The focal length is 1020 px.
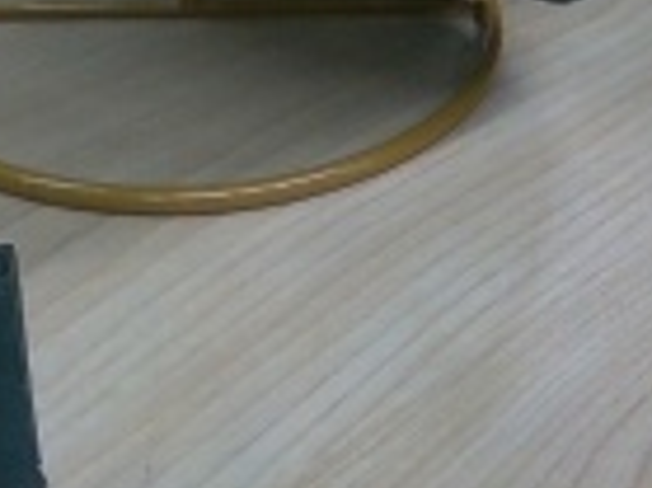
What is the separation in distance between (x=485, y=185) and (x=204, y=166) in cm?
6.2

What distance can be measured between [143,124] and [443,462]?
112 mm

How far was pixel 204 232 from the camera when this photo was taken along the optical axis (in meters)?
0.210

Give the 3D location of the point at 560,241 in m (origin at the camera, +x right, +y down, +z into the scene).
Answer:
(0.049, 0.000, 0.208)

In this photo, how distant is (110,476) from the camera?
0.167 metres

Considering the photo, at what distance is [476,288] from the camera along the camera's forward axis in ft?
0.651

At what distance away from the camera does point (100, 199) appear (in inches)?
8.40

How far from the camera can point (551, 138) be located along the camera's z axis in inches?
9.24

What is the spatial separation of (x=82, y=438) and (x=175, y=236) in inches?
2.01

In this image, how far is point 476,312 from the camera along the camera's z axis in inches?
7.61

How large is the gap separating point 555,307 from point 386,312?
0.033 metres

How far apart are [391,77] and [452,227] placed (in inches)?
2.20

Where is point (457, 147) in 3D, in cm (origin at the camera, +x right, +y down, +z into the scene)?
(3.0, -2.2, 23.2)

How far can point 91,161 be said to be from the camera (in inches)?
8.91

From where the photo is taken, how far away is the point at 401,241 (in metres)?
0.208

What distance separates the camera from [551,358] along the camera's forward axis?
184 millimetres

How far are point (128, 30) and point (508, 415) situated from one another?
0.149 meters

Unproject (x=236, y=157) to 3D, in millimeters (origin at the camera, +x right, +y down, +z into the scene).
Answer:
(-19, -19, 227)
